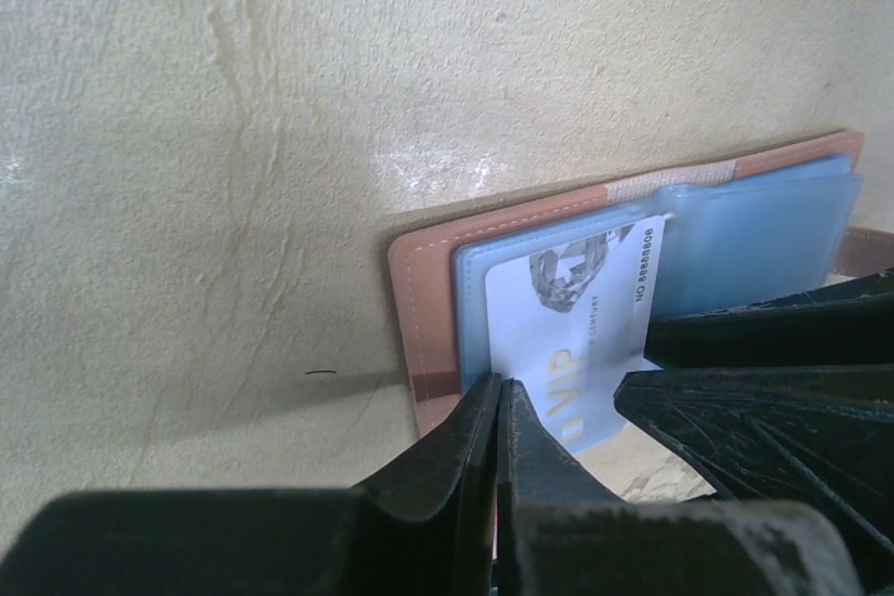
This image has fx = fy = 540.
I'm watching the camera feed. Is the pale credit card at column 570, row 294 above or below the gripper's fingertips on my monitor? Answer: above
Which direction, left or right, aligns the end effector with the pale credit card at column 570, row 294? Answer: right
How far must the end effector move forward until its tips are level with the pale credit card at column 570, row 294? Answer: 19mm
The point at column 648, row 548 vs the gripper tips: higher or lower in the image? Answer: lower
